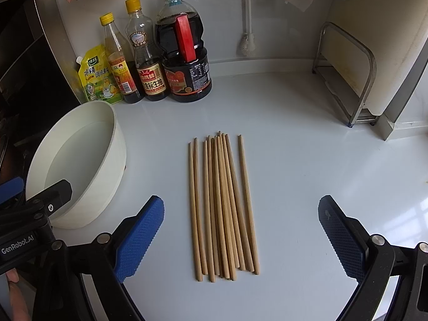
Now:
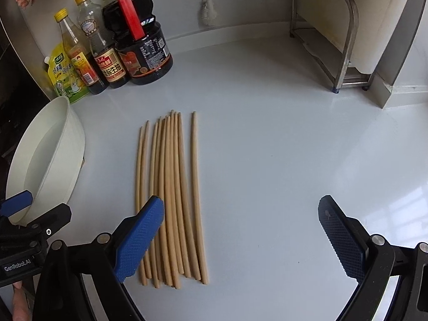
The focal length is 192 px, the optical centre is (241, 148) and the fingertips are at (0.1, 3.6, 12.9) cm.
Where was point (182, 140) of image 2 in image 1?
[232, 159]
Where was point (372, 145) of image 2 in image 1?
[376, 169]
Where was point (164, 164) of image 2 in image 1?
[219, 177]
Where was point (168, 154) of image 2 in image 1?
[222, 170]
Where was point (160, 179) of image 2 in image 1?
[216, 190]
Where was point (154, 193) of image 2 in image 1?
[209, 202]
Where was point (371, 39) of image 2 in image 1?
[383, 89]
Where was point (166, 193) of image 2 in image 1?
[223, 201]
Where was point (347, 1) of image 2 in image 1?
[369, 57]
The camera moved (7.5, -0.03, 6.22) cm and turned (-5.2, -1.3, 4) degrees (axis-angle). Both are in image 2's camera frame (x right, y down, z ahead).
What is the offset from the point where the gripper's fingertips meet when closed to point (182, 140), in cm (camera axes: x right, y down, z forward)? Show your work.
Match in image 1: (232, 159)
Lens distortion: small
Without the rotation = (232, 159) rotated by (5.2, 1.3, -4) degrees = (237, 142)
Disparity in x = 237 - 182 = 55 px
Pixels from centre = 237 - 241 = -4 px
Depth = (focal length * move right - pixels from centre * move ahead) / disparity = (192 * 7.5 - (-4) * 6.22) / 55 = (1440 - (-24.88)) / 55 = 1464.88 / 55 = 26.6 cm
Right of the camera: about -8.3 cm
Down from the camera: about -1.2 cm
From the fingertips = (right, down, depth) - fingertips = (-8.3, -1.2, 26.6) - (0.1, 3.6, 12.9) = (-8.4, -4.8, 13.7) cm
If I closed now, would that point be between the fingertips? no
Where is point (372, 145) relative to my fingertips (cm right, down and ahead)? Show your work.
Match in image 1: (376, 169)
Lens distortion: too large to triangulate
Depth: about 23.1 cm
Right of the camera: about 19.0 cm
Down from the camera: about -0.4 cm
From the fingertips = (right, down, depth) - fingertips = (19.0, -0.4, 23.1) - (0.1, 3.6, 12.9) = (18.9, -4.0, 10.2) cm
If I closed now, would that point be between the fingertips? no
